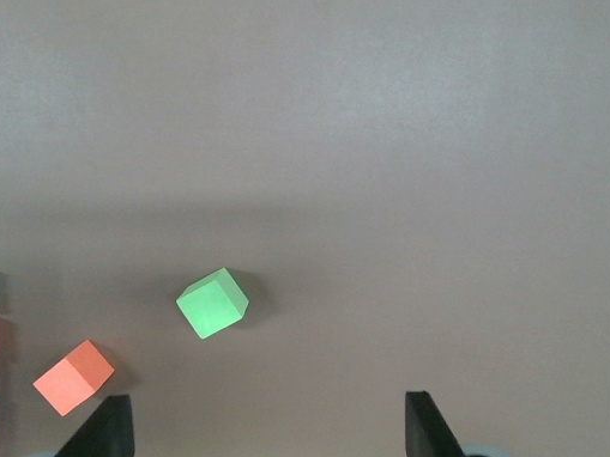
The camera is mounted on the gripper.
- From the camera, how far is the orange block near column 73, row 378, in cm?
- 59.1 centimetres
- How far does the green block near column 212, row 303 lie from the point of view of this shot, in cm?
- 56.5 centimetres
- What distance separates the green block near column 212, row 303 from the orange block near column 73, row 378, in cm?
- 21.4 centimetres
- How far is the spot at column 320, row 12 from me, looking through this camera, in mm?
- 553 millimetres
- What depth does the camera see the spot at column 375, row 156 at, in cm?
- 58.3 centimetres
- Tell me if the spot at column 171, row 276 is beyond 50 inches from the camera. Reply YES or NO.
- NO
